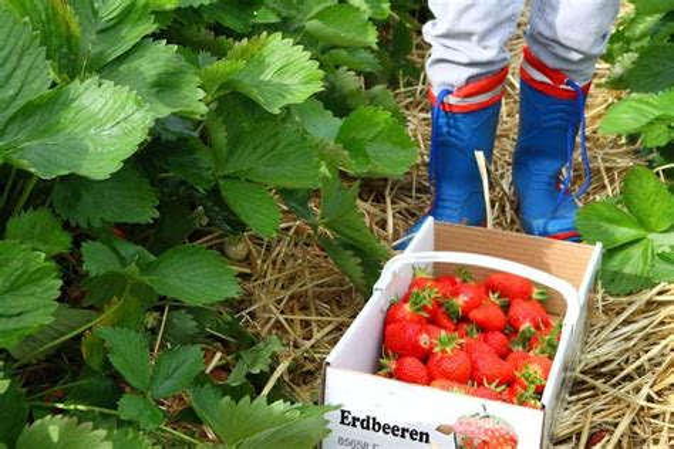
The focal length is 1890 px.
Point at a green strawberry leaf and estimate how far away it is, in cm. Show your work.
Pixel: (265, 73)
Opposite edges: (202, 71), (322, 73)
Span in the image = √((322 − 202)² + (73 − 71)²) = 120 px
Actual span ≈ 9.8 cm
Depth = focal length × actual span / span in the image = 1890 × 9.8 / 120 = 154.3 cm
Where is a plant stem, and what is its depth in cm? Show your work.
Pixel: (67, 336)
Opposite edges: (14, 367), (121, 303)
Span in the image = √((121 − 14)² + (367 − 303)²) = 125 px
Actual span ≈ 9.5 cm
Depth = focal length × actual span / span in the image = 1890 × 9.5 / 125 = 143.6 cm
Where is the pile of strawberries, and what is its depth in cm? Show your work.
Pixel: (472, 337)
Opposite edges: (384, 326), (556, 347)
Span in the image = √((556 − 384)² + (347 − 326)²) = 173 px
Actual span ≈ 15.0 cm
Depth = focal length × actual span / span in the image = 1890 × 15.0 / 173 = 163.9 cm
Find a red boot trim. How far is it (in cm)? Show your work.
Pixel: (474, 94)
Opposite edges: (434, 105), (504, 84)
Span in the image = √((504 − 434)² + (105 − 84)²) = 73 px
Actual span ≈ 7.4 cm
Depth = focal length × actual span / span in the image = 1890 × 7.4 / 73 = 191.6 cm
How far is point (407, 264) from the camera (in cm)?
172.0
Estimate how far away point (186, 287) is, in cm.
145.9
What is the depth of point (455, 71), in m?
1.900
